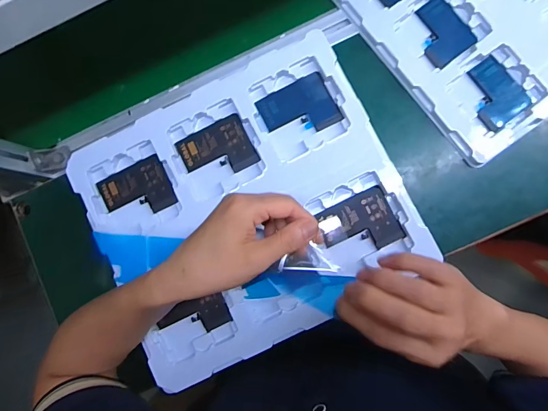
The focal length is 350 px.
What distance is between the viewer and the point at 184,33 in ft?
1.64

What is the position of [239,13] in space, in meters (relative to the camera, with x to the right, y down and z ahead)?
(-0.050, -0.283, 0.521)

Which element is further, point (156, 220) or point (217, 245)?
point (156, 220)

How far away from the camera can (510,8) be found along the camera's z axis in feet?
1.40

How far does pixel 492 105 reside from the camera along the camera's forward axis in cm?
42.6

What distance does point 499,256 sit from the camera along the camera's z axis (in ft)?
3.31

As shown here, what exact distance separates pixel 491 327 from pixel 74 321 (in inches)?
14.31

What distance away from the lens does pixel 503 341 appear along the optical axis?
11.69 inches

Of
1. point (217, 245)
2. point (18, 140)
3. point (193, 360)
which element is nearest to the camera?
point (217, 245)

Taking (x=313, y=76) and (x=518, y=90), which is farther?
(x=518, y=90)

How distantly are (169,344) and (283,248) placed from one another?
19.5 centimetres

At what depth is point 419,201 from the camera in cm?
42.5

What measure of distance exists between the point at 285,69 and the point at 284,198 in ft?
0.58

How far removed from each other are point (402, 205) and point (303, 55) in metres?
0.19

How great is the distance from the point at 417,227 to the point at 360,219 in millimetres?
56

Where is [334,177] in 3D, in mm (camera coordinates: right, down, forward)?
(64, -30, 372)

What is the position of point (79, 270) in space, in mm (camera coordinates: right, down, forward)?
(-288, 96, 523)

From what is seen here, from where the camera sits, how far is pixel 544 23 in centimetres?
42.5

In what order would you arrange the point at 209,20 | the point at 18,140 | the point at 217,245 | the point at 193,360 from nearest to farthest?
the point at 217,245 → the point at 193,360 → the point at 18,140 → the point at 209,20

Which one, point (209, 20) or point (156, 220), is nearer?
point (156, 220)

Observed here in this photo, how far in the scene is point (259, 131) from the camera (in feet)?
1.25

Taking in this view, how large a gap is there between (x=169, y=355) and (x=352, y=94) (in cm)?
33.8

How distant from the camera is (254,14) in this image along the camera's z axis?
529 millimetres
